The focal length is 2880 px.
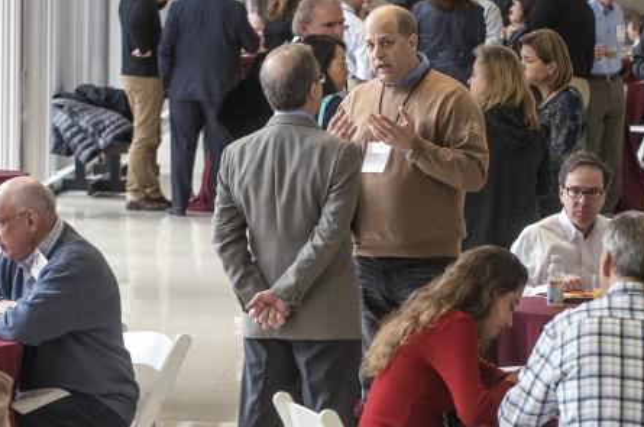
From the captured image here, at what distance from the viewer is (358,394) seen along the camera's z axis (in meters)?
8.19

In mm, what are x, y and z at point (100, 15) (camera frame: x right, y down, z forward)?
(-1944, -1740, 25313)

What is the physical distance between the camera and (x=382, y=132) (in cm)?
851

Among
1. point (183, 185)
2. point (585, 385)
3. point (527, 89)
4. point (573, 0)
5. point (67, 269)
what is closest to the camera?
point (585, 385)

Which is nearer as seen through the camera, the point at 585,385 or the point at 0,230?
the point at 585,385

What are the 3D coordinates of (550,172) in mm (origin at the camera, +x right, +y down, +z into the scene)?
(929, -165, 11695)

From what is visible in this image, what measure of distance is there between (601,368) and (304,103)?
2128 mm

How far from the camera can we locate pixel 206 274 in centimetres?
1621

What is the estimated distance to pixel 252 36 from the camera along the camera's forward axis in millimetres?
19651

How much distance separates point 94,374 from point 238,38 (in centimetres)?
1191

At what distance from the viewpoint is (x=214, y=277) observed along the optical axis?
16.1 metres

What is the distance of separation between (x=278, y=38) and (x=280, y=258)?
11.8 metres

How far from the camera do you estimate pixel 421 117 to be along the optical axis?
29.1 feet

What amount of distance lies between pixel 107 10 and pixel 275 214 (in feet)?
59.2

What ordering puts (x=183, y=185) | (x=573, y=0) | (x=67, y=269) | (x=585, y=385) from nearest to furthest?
(x=585, y=385)
(x=67, y=269)
(x=573, y=0)
(x=183, y=185)

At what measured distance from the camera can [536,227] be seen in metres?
9.27

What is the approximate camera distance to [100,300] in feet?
25.0

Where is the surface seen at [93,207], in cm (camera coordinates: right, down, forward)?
(-163, -4, 2058)

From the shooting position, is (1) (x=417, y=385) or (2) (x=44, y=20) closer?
(1) (x=417, y=385)

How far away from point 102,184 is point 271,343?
1381 cm

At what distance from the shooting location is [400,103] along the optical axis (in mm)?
8898

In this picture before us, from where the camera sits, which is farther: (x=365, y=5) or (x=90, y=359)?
(x=365, y=5)

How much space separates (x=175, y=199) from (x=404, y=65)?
36.5ft
